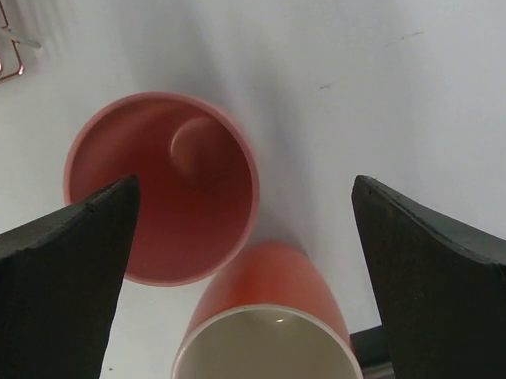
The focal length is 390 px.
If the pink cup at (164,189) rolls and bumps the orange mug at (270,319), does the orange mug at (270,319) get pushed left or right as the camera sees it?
right
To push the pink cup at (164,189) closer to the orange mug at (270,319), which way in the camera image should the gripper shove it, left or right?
right
